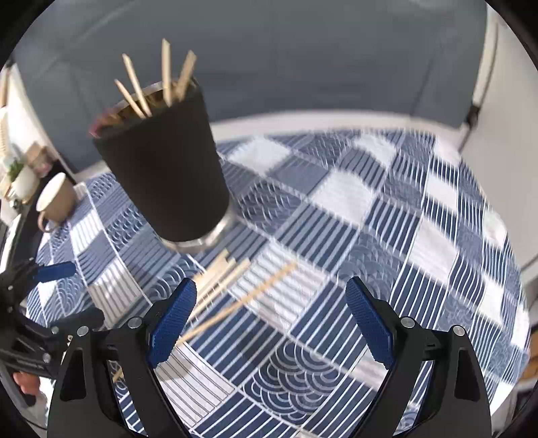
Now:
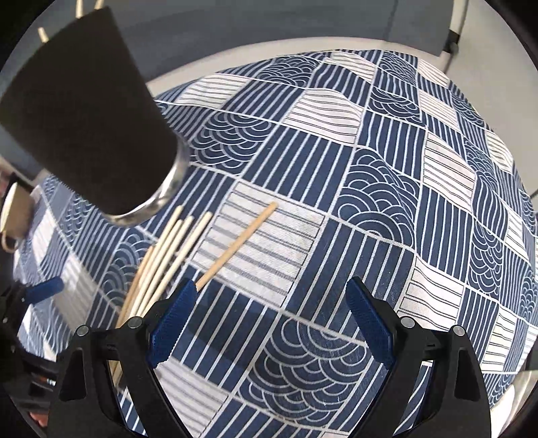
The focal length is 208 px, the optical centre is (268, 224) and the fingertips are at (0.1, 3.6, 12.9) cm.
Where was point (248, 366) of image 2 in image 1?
[255, 368]
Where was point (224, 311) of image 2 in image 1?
[246, 327]
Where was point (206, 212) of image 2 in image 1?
[245, 258]
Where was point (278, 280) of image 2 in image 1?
[287, 314]
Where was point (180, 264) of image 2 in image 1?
[221, 291]
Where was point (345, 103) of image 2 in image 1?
[360, 190]
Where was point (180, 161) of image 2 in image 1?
[229, 213]
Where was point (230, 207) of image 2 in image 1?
[263, 258]
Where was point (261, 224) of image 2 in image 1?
[283, 275]
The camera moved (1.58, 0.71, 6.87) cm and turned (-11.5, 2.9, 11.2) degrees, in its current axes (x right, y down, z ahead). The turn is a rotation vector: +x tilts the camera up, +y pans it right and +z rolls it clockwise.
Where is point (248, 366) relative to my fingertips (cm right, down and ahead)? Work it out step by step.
Same point in image 1: (255, 368)
Lens distortion: too large to triangulate
Depth by eye ≈ 11.3 cm
Right of the camera ≈ -1.3 cm
Down from the camera ≈ 9.3 cm
From the fingertips = (right, down, depth) - fingertips = (-1.3, 9.3, 11.3) - (0.1, 3.6, 12.9) = (-1.4, 5.7, -1.6) cm
Between the fingers? no
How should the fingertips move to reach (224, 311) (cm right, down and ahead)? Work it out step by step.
Same point in image 1: (246, 327)
Lens distortion: too large to triangulate
Depth by eye ≈ 12.8 cm
Right of the camera ≈ -3.0 cm
Down from the camera ≈ 5.8 cm
From the fingertips = (right, down, depth) - fingertips = (-3.0, 5.8, 12.8) - (0.1, 3.6, 12.9) = (-3.1, 2.2, -0.1) cm
Between the fingers? no
